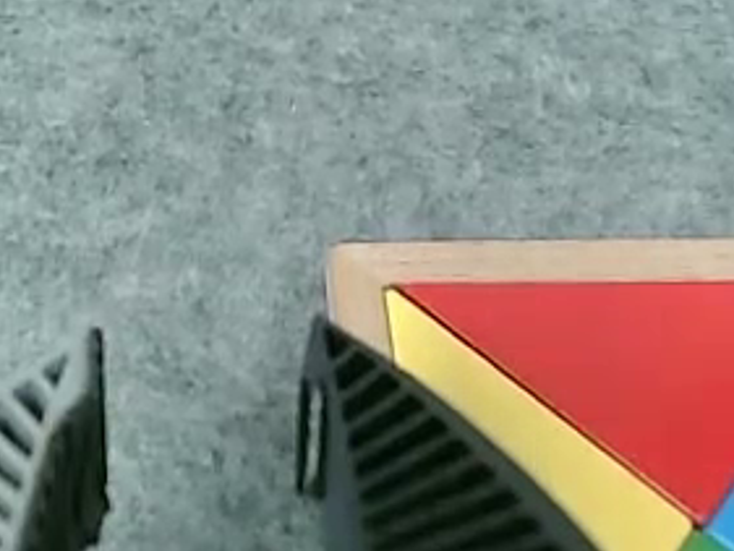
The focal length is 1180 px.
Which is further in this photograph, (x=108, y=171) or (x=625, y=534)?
(x=108, y=171)

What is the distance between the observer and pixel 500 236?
255 mm

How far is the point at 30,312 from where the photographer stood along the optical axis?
228 mm

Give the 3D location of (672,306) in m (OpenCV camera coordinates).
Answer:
(0.059, 0.006, 0.241)

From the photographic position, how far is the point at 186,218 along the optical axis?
245mm

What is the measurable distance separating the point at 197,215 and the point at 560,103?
90mm

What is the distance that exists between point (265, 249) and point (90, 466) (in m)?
0.124

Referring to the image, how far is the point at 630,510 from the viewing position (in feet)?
0.713

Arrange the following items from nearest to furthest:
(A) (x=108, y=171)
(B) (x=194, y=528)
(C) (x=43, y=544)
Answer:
(C) (x=43, y=544) < (B) (x=194, y=528) < (A) (x=108, y=171)

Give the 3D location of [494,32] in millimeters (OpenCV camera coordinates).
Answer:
(31, -58, 285)

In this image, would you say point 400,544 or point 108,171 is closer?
point 400,544

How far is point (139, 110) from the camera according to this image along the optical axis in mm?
257

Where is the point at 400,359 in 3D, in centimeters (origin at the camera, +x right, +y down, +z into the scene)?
(0.6, 1.6, 22.6)

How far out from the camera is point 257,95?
264 millimetres

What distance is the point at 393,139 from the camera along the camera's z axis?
0.264m

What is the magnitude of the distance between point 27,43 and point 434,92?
9.5 centimetres

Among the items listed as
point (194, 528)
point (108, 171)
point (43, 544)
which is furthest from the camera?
point (108, 171)

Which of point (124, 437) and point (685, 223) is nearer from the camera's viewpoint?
point (124, 437)

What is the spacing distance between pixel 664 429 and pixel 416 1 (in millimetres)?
120

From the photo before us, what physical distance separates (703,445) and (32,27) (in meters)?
0.168

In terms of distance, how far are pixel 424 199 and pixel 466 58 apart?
4.3 centimetres

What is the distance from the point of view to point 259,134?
0.848 ft

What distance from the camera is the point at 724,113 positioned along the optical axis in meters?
0.282
